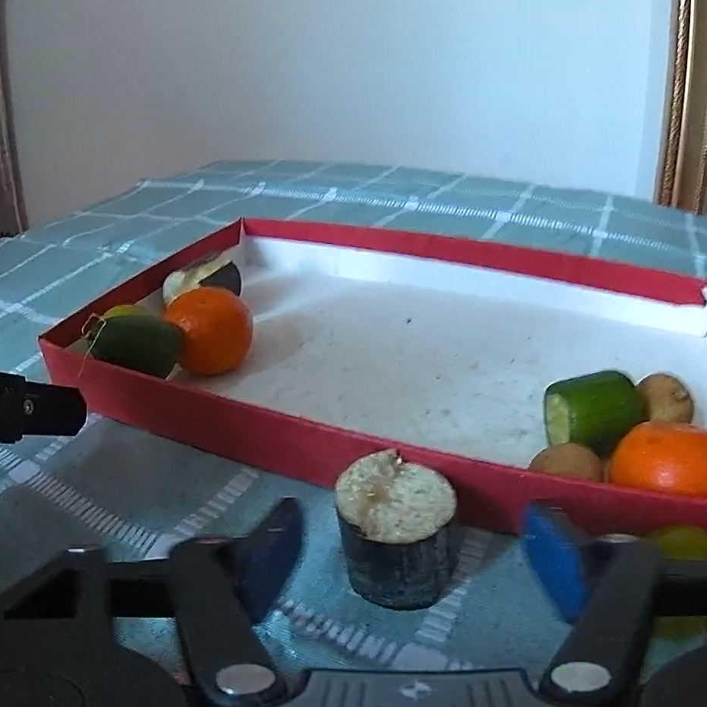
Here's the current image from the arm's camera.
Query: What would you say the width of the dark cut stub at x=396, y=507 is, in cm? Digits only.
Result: 3.0
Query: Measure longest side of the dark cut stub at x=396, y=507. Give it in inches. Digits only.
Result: 1.9
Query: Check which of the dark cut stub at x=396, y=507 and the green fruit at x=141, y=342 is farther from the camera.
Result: green fruit
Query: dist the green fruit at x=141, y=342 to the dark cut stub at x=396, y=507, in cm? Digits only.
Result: 13.5
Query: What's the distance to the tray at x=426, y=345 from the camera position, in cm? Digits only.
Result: 29.0
